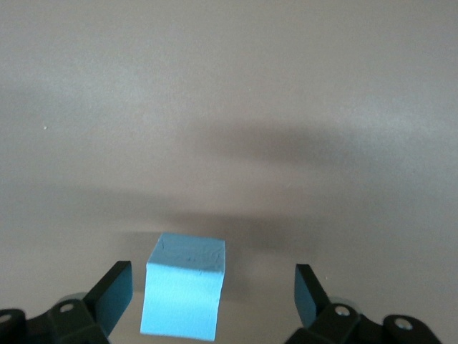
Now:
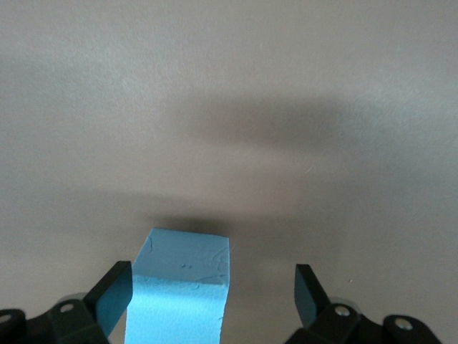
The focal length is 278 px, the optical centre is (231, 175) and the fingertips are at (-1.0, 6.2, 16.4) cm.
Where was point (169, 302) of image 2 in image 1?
[178, 286]
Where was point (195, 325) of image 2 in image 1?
[197, 306]
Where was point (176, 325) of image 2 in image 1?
[183, 305]
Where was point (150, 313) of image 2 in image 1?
[163, 295]
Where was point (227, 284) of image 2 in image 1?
[222, 273]
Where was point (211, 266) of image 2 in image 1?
[211, 260]
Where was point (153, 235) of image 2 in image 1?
[164, 238]
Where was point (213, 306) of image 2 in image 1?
[212, 289]
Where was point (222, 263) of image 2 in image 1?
[219, 258]
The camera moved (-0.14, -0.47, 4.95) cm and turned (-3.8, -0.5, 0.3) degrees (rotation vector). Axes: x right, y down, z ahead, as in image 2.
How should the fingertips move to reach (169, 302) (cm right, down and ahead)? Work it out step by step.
Same point in image 1: (178, 286)
Lens distortion: small
Corrected for the turn = (178, 286) rotated by (3.8, 0.5, -0.3) degrees = (182, 265)
Parallax in y = 265 − 302 = -37 px
Pixels from centre = 265 − 175 = 90 px
Depth = (focal length × move down − pixels from centre × move ahead) / parallax = (278 × (-0.47) − 90 × 4.95) / (-37) = (-130.66 − 445.5) / (-37) = -576.16 / (-37) = 15.6 cm
Right of the camera = (x − centre x) × depth / focal length = (169 − 231) × 15.6 / 278 = -3.5 cm
Down from the camera = (y − centre y) × depth / focal length = (302 − 175) × 15.6 / 278 = 7.1 cm
From the fingertips = (right, down, depth) − fingertips = (-3.5, 7.1, 15.6) − (-1.0, 6.2, 16.4) = (-2.5, 0.9, -0.8) cm
Between the fingers? maybe
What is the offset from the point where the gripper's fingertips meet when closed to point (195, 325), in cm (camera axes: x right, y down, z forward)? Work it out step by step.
Same point in image 1: (197, 306)
Lens distortion: small
Corrected for the turn = (197, 306) rotated by (3.8, 0.5, -0.3) degrees = (201, 284)
Parallax in y = 284 − 325 = -41 px
Pixels from centre = 284 − 175 = 109 px
Depth = (focal length × move down − pixels from centre × move ahead) / parallax = (278 × (-0.47) − 109 × 4.95) / (-41) = (-130.66 − 539.55) / (-41) = -670.21 / (-41) = 16.3 cm
Right of the camera ≈ -2.2 cm
Down from the camera ≈ 8.9 cm
From the fingertips = (right, down, depth) − fingertips = (-2.2, 8.9, 16.3) − (-1.0, 6.2, 16.4) = (-1.2, 2.7, -0.1) cm
Between the fingers? no
